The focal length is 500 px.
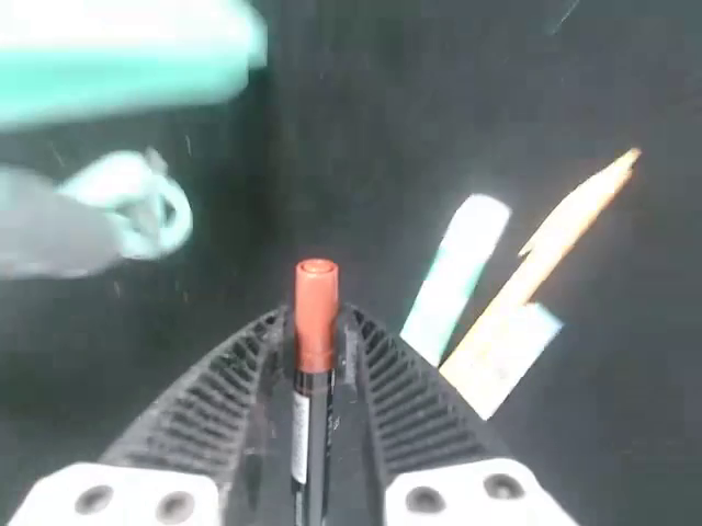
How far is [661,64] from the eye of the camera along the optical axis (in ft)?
0.823

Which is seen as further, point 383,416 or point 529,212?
point 529,212

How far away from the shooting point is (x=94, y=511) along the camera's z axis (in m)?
0.073

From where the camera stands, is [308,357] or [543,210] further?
[543,210]

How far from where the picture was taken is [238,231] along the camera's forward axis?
230mm

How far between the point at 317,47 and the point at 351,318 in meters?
0.161

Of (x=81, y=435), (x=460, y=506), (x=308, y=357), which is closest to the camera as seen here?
(x=460, y=506)

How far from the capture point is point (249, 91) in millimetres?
233

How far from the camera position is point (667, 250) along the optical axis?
248mm

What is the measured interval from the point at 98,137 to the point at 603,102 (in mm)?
243

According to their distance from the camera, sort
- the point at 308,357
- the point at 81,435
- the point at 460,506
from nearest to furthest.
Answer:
the point at 460,506 < the point at 308,357 < the point at 81,435

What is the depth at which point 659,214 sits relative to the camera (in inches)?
9.78

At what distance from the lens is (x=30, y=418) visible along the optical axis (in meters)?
0.219

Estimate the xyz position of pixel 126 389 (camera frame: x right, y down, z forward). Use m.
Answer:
(-0.097, 0.059, 0.223)

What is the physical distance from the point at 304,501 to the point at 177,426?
60 mm

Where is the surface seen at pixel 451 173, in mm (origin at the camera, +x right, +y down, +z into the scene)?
(52, -40, 240)

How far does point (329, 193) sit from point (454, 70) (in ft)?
0.282

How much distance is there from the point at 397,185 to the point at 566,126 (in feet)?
0.294

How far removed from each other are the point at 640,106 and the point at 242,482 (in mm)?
259

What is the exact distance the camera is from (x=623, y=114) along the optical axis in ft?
0.816

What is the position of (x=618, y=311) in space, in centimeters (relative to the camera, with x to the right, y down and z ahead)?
(13.4, 2.7, 24.4)

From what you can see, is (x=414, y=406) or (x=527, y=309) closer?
(x=414, y=406)

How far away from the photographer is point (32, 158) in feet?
0.737
